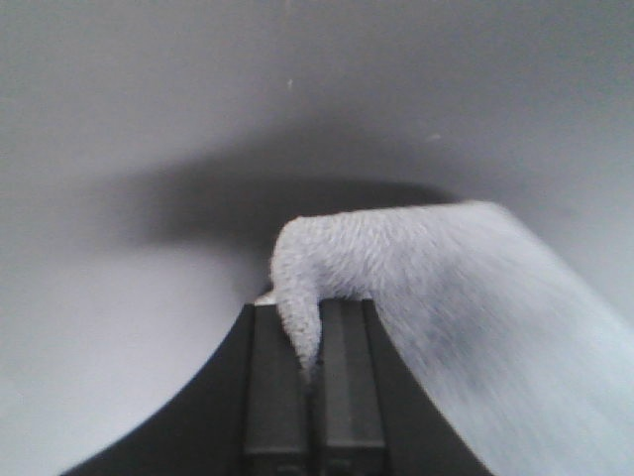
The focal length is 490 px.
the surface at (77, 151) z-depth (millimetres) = 176
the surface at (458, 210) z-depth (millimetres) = 161
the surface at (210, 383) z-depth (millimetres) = 81
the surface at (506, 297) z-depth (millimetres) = 152
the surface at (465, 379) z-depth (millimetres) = 151
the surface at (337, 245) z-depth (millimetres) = 134
